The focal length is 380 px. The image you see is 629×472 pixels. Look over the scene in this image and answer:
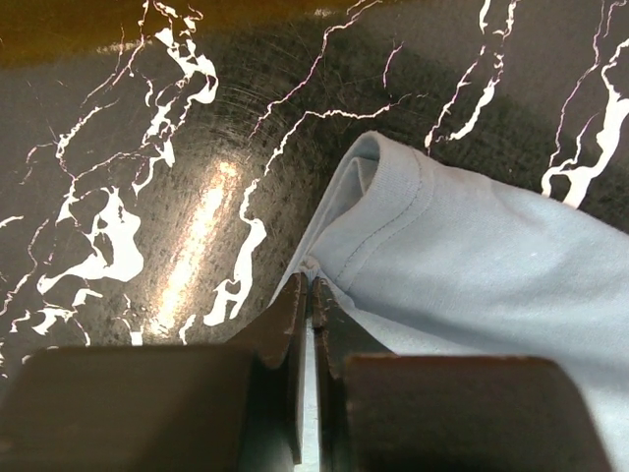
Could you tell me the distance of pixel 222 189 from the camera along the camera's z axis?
0.508ft

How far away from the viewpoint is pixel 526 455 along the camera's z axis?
1.14 inches

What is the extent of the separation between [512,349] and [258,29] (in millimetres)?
166

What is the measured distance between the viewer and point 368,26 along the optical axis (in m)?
0.14

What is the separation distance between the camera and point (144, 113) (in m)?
0.15

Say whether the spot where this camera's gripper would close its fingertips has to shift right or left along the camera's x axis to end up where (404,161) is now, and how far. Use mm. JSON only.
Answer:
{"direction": "right", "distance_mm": 33}

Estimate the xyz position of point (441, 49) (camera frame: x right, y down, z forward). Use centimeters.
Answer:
(4.7, -7.2, 14.3)

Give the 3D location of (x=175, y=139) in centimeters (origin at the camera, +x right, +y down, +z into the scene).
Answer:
(-5.6, -4.0, 15.1)

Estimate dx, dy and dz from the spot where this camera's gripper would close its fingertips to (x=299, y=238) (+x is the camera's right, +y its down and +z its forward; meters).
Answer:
(-0.005, -0.020, 0.010)

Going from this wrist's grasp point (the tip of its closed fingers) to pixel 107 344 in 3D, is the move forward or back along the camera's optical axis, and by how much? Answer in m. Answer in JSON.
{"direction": "forward", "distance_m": 0.020}

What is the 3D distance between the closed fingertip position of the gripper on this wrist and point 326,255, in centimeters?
1.6

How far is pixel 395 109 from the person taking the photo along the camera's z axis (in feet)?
0.48

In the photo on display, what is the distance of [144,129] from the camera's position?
15.0 cm

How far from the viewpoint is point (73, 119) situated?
150 millimetres

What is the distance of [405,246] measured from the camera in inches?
6.13

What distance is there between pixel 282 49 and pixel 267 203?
0.06 m

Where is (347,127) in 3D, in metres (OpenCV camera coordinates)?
(0.012, -0.044, 0.149)

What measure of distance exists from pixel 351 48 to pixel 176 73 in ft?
0.22

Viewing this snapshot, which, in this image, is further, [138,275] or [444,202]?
[138,275]

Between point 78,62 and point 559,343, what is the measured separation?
0.23 metres

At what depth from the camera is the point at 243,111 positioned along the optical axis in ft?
0.49

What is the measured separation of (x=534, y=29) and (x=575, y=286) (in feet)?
0.33

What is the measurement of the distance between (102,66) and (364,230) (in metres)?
0.12
